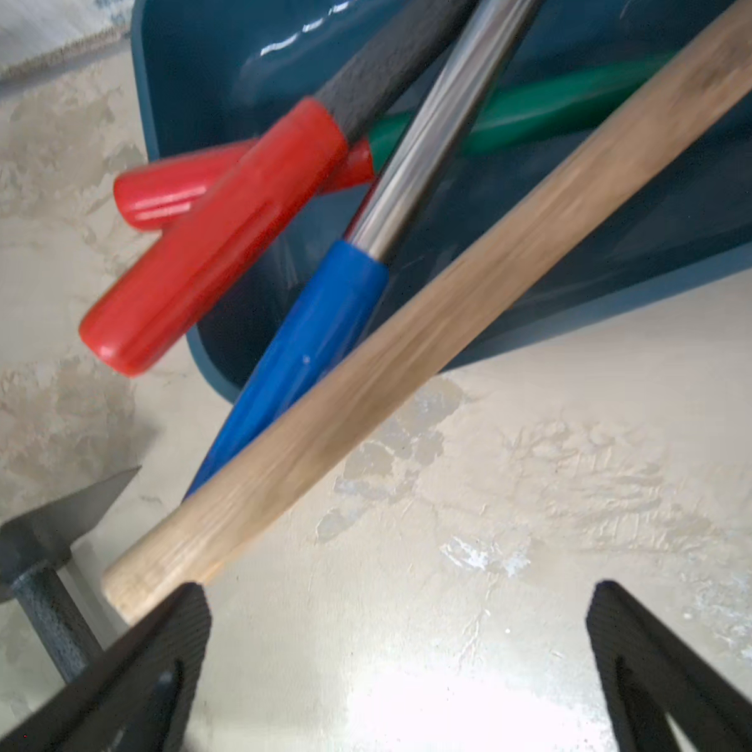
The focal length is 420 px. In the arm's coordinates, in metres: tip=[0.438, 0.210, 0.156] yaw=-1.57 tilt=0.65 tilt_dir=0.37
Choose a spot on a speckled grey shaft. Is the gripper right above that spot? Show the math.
Speckled grey shaft: pixel (406, 45)
Where the gripper would land: (468, 510)
Error right in the picture ≈ -0.011 m
Error up in the picture ≈ 0.178 m
Picture right, in the arm's axes = (cos(yaw), sin(yaw)) = (cos(-1.57), sin(-1.57)) = (0.001, -1.000)
Picture up, in the arm's axes = (-sin(yaw), cos(yaw)) = (1.000, 0.001)
Move = error right · picture right + error up · picture up = -0.011 · (0.001, -1.000) + 0.178 · (1.000, 0.001) = (0.178, 0.011) m
New position = tip + move = (0.438, 0.210) + (0.178, 0.011) = (0.616, 0.221) m
Distance to move = √(0.178² + 0.011²) = 0.178 m
Lined up (within 0.02 m)? 0.178 ≥ 0.02, so no
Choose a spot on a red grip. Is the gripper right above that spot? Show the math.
Red grip: pixel (218, 239)
Where the gripper would land: (468, 510)
Error right in the picture ≈ -0.069 m
Error up in the picture ≈ 0.098 m
Picture right, in the arm's axes = (cos(yaw), sin(yaw)) = (cos(-1.57), sin(-1.57)) = (0.001, -1.000)
Picture up, in the arm's axes = (-sin(yaw), cos(yaw)) = (1.000, 0.001)
Move = error right · picture right + error up · picture up = -0.069 · (0.001, -1.000) + 0.098 · (1.000, 0.001) = (0.098, 0.069) m
New position = tip + move = (0.438, 0.210) + (0.098, 0.069) = (0.536, 0.279) m
Distance to move = √(0.098² + 0.069²) = 0.120 m
Lined up (within 0.02 m)? 0.120 ≥ 0.02, so no
